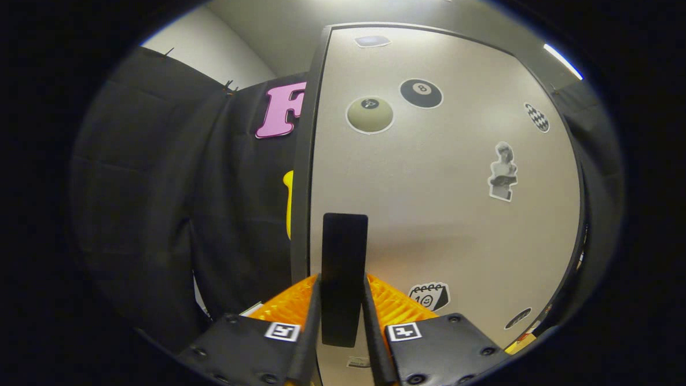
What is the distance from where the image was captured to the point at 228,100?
0.858 metres

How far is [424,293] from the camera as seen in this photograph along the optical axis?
0.433 feet

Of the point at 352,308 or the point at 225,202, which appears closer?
the point at 352,308

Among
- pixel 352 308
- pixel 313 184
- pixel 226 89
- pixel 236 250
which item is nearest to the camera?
pixel 352 308

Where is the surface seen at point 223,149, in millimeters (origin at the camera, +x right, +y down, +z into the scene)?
(-558, -240, 737)

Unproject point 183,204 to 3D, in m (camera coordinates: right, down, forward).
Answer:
(-0.699, 0.049, 0.613)

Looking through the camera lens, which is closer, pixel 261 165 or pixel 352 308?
pixel 352 308

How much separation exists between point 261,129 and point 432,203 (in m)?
0.793

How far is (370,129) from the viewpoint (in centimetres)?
15.8

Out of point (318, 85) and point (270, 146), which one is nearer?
point (318, 85)

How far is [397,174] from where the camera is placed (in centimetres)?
14.9

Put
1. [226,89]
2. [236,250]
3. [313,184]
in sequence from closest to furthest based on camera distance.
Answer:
[313,184] → [236,250] → [226,89]

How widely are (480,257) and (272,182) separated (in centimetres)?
64.2

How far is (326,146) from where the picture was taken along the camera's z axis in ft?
0.533

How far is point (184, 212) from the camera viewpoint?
2.000 ft

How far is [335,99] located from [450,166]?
0.430ft

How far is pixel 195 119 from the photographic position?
26.51 inches

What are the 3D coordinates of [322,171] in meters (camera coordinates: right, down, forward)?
(-0.018, -0.022, 0.160)

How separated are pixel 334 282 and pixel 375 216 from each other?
0.066 metres

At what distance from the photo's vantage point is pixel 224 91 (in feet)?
2.718

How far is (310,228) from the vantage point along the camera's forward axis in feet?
0.506

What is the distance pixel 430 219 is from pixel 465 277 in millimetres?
73

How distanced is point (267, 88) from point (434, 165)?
1.025 meters
